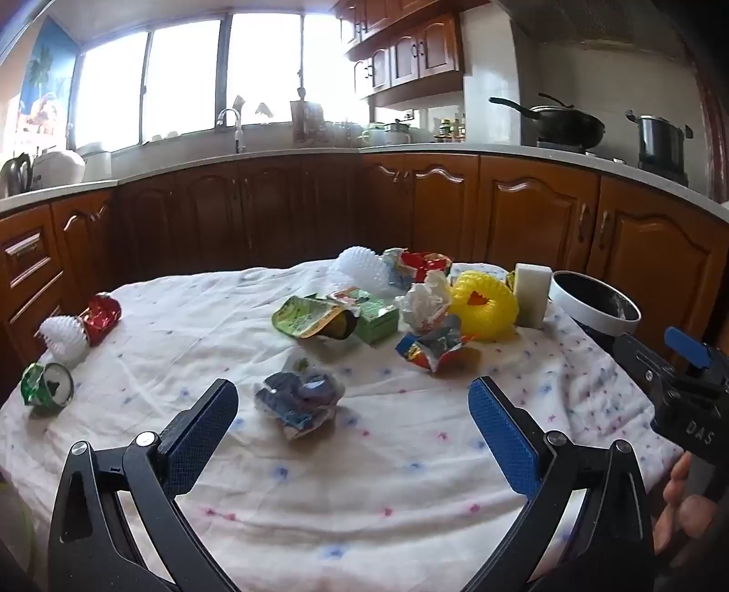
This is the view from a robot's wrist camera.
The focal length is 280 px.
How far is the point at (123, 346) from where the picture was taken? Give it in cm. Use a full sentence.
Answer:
The image puts the point at (123, 346) at a depth of 29.0 centimetres.
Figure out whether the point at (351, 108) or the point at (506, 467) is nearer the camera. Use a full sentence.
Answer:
Weighing the point at (506, 467) against the point at (351, 108) for camera distance, the nearer is the point at (506, 467).
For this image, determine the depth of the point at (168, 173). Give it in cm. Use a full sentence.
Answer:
The depth of the point at (168, 173) is 113.2 centimetres.
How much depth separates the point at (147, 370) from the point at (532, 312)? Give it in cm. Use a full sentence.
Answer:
Subtracting the depth of the point at (147, 370) from that of the point at (532, 312) gives 5.3 centimetres.
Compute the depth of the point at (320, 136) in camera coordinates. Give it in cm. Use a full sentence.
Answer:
The distance between the camera and the point at (320, 136) comes out to 174.0 centimetres.
